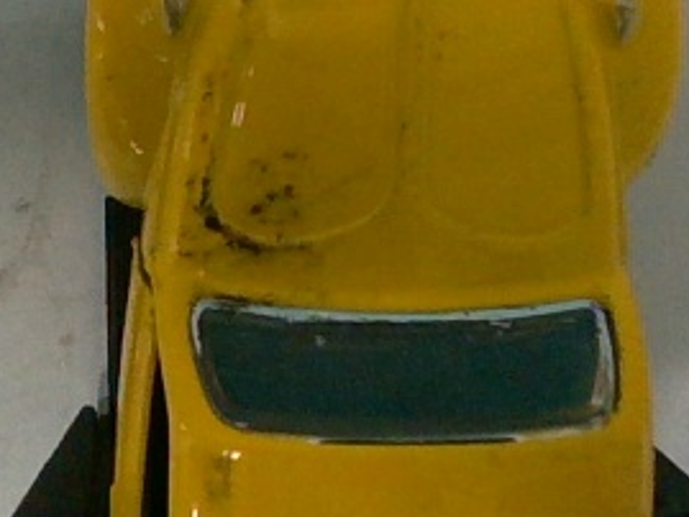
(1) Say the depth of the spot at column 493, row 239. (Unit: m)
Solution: approx. 0.075m
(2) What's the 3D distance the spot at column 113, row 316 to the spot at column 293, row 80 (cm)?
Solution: approx. 3.8cm
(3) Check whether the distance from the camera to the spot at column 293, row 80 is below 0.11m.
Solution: yes
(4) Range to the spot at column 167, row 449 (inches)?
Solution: approx. 2.8in
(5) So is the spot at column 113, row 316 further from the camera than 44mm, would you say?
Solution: yes
